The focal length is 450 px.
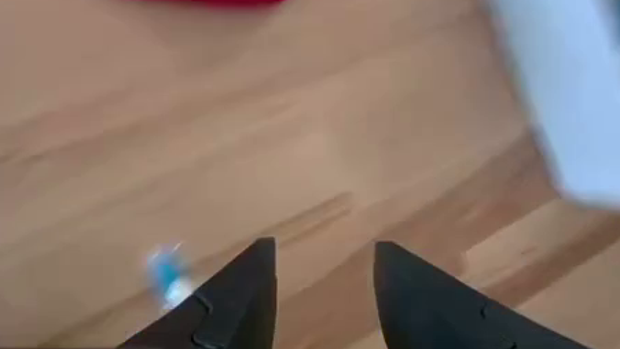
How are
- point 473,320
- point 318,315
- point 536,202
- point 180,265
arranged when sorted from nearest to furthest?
point 473,320 → point 180,265 → point 318,315 → point 536,202

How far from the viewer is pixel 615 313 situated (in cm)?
28.2

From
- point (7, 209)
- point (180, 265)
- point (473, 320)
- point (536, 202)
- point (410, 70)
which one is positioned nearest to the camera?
point (473, 320)

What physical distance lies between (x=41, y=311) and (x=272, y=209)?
0.097m

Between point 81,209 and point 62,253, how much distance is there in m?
0.018

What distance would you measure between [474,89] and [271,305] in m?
0.186

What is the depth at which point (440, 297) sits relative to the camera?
7.5 centimetres

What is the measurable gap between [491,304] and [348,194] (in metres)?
0.137

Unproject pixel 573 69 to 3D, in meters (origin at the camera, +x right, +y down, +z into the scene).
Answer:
(0.121, -0.048, 0.213)

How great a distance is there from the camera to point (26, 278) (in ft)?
0.506

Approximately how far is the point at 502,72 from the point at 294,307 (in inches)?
6.51

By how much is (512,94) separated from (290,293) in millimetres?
161

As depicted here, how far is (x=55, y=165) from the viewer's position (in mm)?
159

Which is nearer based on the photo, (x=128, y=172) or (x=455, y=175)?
(x=128, y=172)

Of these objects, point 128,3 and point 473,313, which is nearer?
point 473,313

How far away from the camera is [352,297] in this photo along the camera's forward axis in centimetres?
20.9

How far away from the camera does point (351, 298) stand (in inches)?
8.20

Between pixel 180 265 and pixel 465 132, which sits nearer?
pixel 180 265

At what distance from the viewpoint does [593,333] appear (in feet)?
0.901

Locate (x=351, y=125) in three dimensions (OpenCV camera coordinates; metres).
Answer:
(0.019, -0.023, 0.210)

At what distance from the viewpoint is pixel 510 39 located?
0.234m

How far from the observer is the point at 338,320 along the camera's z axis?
0.674ft

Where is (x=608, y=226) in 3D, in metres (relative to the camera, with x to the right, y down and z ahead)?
(0.181, 0.032, 0.280)
